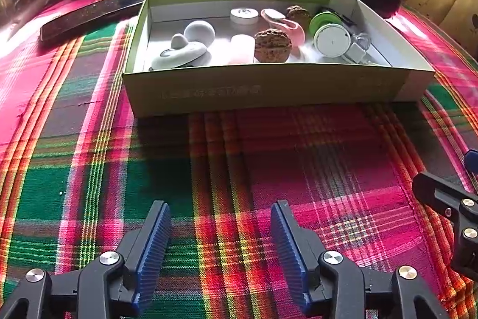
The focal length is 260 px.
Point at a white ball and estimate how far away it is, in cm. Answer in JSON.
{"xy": [199, 32], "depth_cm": 20.0}
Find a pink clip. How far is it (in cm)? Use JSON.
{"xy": [275, 18], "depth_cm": 21.6}
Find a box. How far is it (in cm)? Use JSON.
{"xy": [404, 74], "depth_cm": 15.7}
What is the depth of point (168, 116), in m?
0.168
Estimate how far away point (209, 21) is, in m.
0.253
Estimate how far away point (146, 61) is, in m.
0.204
